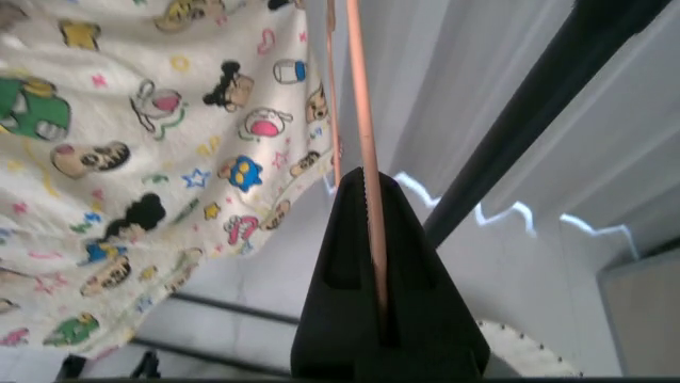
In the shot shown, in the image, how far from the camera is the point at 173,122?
0.286 meters

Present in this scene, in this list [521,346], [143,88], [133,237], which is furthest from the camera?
[521,346]

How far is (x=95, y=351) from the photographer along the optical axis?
453mm

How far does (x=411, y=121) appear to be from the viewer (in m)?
1.002

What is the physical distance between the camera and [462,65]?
2.714 feet

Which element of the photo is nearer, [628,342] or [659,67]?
[659,67]

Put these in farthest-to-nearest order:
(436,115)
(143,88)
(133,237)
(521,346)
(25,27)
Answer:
(436,115) → (521,346) → (133,237) → (143,88) → (25,27)

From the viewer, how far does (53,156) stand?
0.237 metres

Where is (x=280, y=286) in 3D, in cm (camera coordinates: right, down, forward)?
(-18.9, 30.3, 109.5)

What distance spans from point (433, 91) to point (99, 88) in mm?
813

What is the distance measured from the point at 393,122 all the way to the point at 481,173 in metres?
0.843

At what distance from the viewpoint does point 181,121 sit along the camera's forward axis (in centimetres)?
29.1

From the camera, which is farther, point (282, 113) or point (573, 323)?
point (573, 323)

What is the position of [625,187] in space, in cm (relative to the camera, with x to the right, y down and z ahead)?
(90.2, -1.3, 107.4)

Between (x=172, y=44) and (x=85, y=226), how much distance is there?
0.163 metres

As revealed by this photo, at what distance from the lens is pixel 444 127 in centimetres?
101.3

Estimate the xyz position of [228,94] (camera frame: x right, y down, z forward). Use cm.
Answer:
(-10.1, -8.8, 31.1)

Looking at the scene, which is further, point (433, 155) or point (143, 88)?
point (433, 155)

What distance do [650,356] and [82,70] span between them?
1449 mm

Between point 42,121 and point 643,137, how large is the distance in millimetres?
1194

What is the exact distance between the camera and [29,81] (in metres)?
0.204

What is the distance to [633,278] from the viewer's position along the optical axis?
1.095 meters

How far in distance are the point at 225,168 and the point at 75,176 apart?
0.476ft
